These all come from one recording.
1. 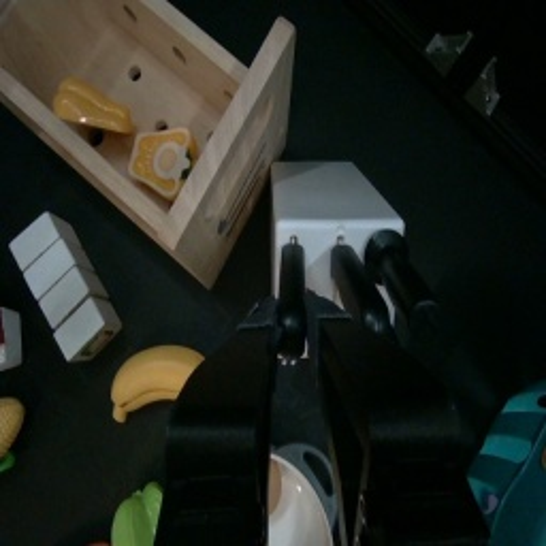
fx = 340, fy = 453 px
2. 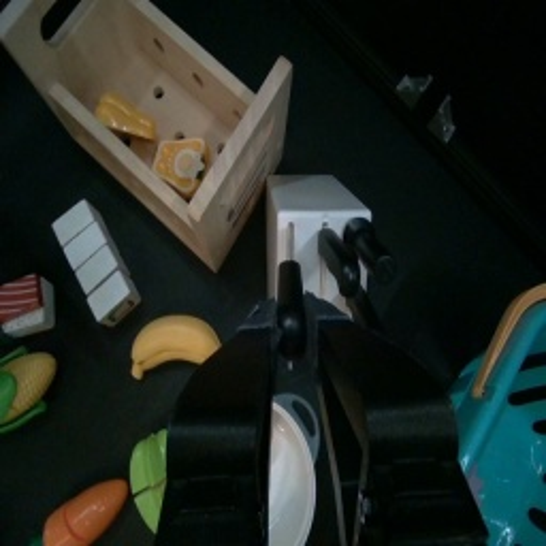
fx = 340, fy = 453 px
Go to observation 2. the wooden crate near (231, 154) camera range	26.0 cm
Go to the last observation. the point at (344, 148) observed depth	41.2 cm
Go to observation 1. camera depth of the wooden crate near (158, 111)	32.8 cm
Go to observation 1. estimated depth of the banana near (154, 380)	27.8 cm
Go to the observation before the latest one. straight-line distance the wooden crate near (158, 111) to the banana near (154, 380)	19.3 cm
